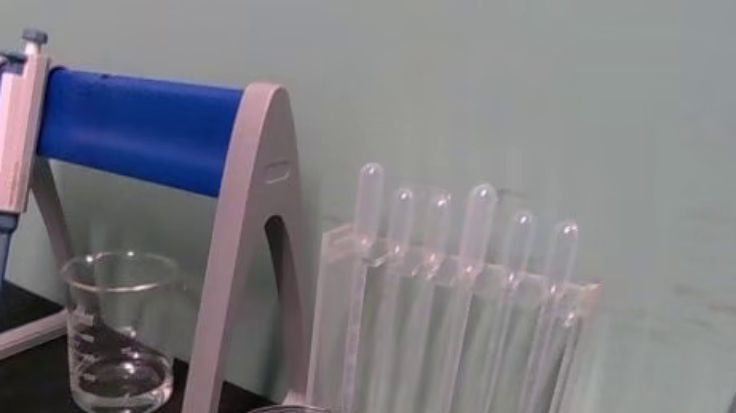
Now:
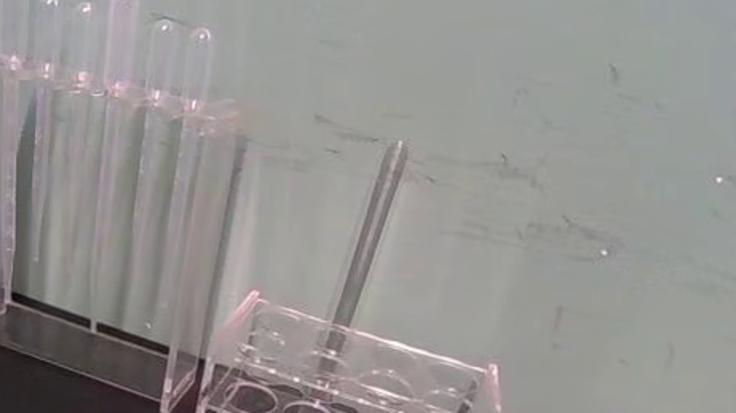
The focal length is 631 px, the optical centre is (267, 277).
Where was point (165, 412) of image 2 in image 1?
out of view
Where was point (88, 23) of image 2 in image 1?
[443, 214]
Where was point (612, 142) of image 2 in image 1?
out of view
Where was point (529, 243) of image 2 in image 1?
out of view
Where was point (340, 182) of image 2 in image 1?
[712, 357]
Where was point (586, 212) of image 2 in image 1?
out of view
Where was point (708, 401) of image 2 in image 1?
out of view
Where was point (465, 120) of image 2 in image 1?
out of view
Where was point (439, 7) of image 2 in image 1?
out of view
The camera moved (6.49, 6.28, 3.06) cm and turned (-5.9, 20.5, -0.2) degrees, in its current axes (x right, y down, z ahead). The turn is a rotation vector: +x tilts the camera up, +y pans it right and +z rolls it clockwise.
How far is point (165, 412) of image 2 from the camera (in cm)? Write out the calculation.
Same point in image 1: out of view, so can't triangulate
Estimated depth ≈ 38.2 cm
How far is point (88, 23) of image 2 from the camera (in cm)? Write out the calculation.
Same point in image 1: (443, 214)
Lens distortion: small
Without the rotation = (443, 214) rotated by (5.9, -20.5, 0.2) degrees = (214, 150)
Parallax in y = 150 - 23 = 127 px
Pixels from centre = 150 - 277 = -127 px
Depth = (focal length · move down - pixels from centre · move ahead) / parallax = (631 · 6.28 - (-127) · 3.06) / 127 = (3962.68 - (-388.62)) / 127 = 4351.3 / 127 = 34.3 cm
